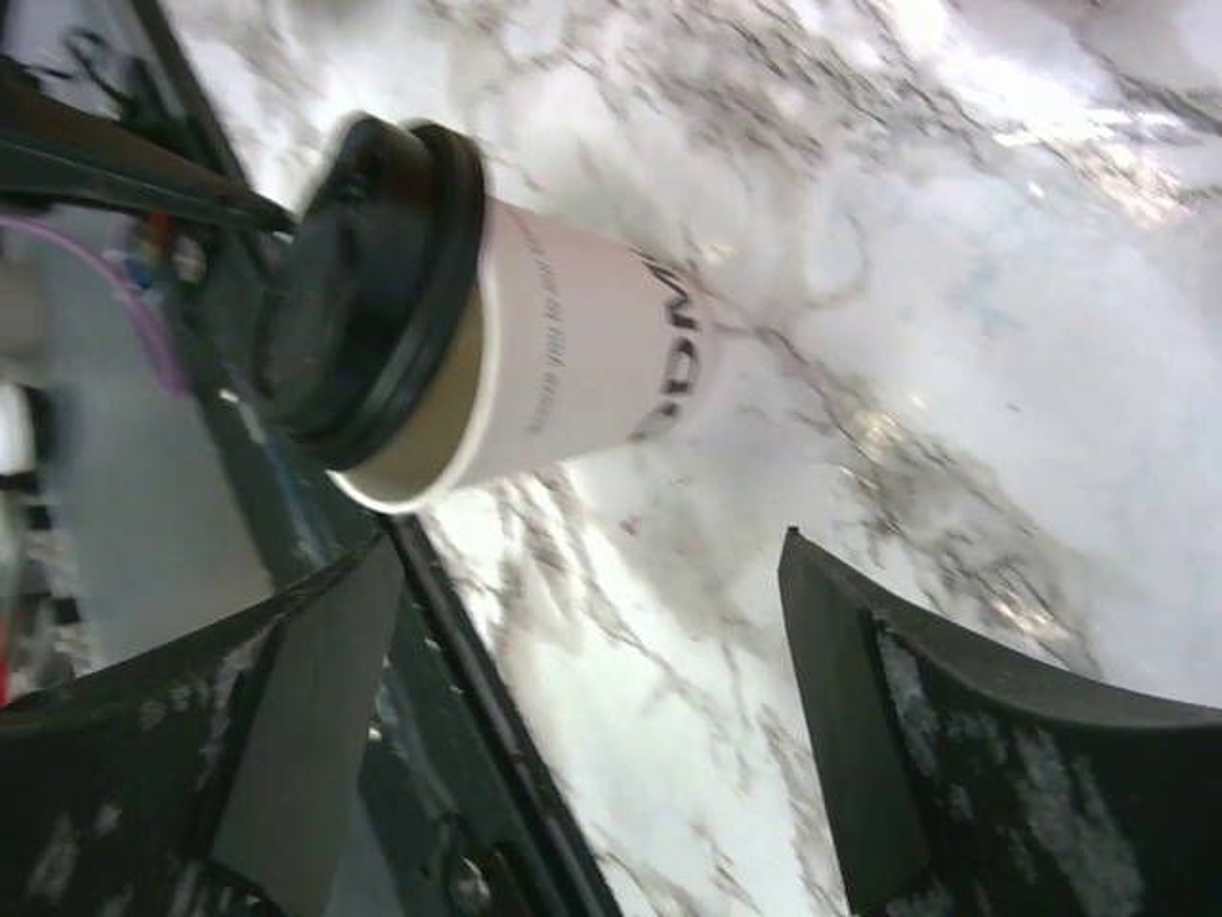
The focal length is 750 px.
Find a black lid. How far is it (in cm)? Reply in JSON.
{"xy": [367, 297], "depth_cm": 15.3}
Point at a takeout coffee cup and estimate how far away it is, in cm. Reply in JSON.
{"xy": [455, 339], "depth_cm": 16.1}
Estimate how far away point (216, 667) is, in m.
0.087
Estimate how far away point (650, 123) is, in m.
0.262
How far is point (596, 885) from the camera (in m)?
0.312
